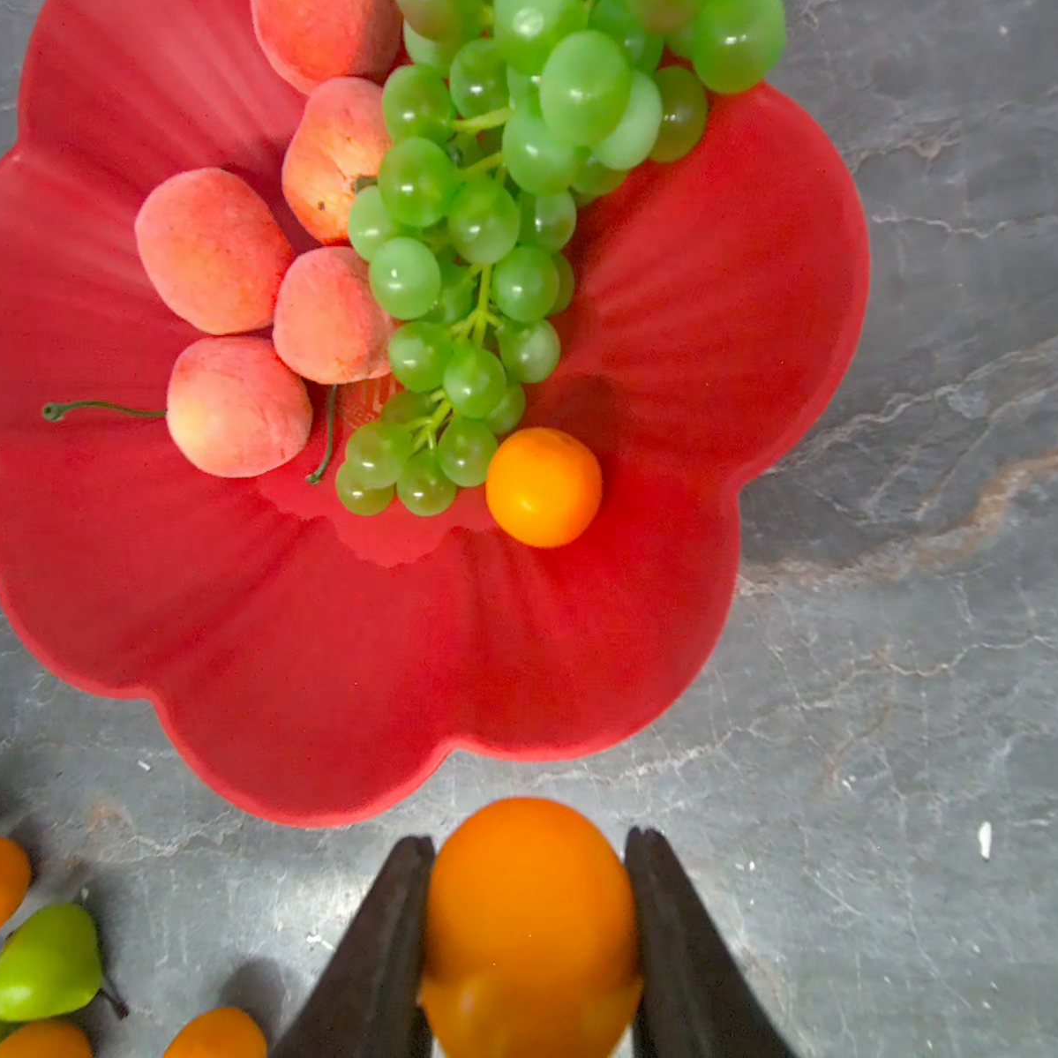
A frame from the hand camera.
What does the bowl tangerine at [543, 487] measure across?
32 millimetres.
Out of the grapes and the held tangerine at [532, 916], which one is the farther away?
The grapes.
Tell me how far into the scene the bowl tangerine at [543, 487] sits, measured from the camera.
159 millimetres.
